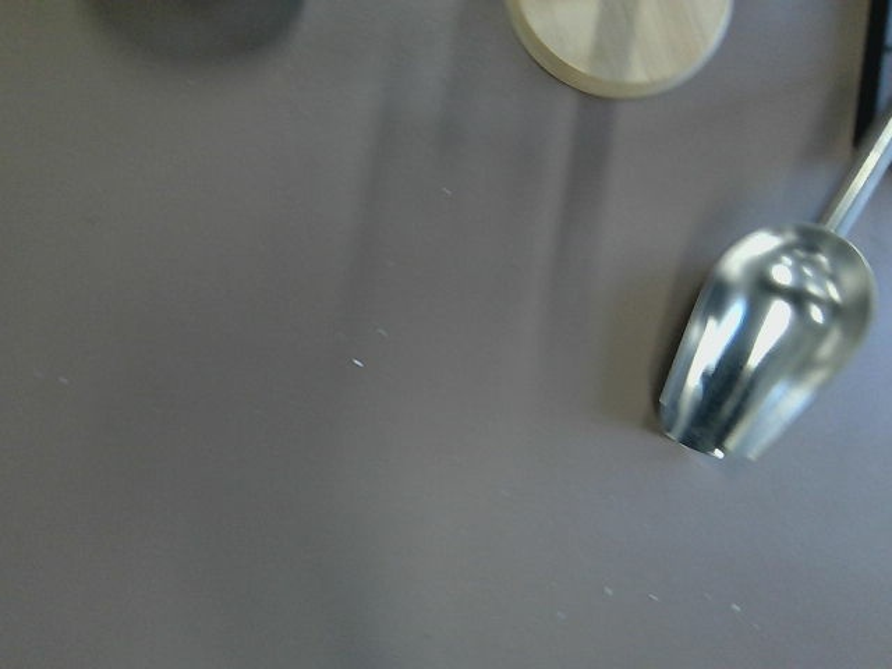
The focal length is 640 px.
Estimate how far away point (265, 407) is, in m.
0.361
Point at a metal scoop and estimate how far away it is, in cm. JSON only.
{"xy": [729, 407], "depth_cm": 37.6}
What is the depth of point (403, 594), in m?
0.358
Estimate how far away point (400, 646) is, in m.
0.355
